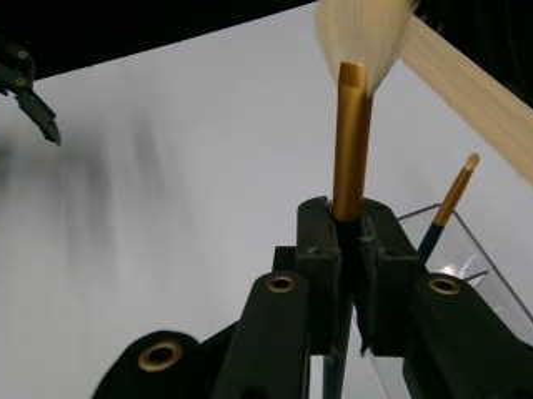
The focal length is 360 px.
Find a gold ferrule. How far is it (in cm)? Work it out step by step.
Pixel: (355, 105)
Edge pixels: (348, 220), (356, 64)
Size in pixels = √((356 - 348)² + (220 - 64)²) = 156 px
True size ≈ 3.8 cm
Distance = focal length · true size / size in pixels = 360 · 3.8 / 156 = 8.8 cm
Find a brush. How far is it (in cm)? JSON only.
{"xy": [445, 210], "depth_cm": 19.6}
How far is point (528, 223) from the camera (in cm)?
30.8
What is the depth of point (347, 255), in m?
0.09
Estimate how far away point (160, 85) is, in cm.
46.4
